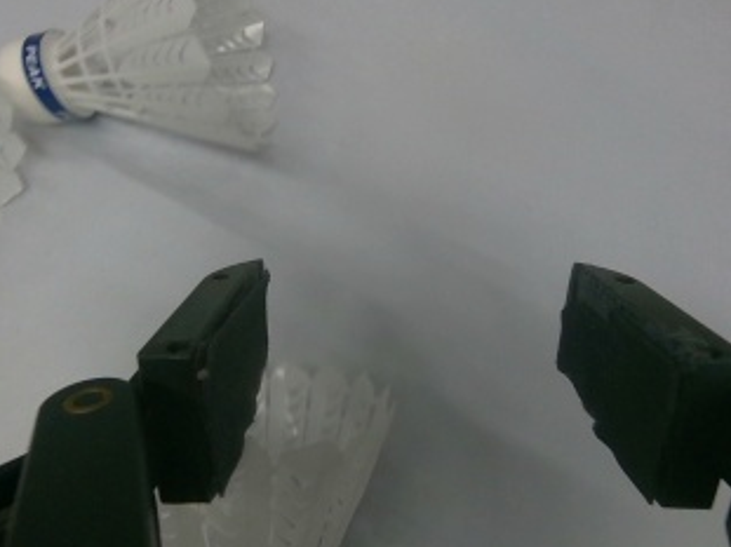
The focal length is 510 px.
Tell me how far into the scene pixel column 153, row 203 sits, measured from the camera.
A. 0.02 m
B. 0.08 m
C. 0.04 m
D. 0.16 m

D. 0.16 m

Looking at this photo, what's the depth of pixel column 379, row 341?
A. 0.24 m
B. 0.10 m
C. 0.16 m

C. 0.16 m

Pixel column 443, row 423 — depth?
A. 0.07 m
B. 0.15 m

B. 0.15 m

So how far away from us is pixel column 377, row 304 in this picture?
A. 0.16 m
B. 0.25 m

A. 0.16 m

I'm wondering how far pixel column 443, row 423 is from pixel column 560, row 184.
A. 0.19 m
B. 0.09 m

B. 0.09 m

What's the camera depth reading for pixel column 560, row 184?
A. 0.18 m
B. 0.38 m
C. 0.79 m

A. 0.18 m

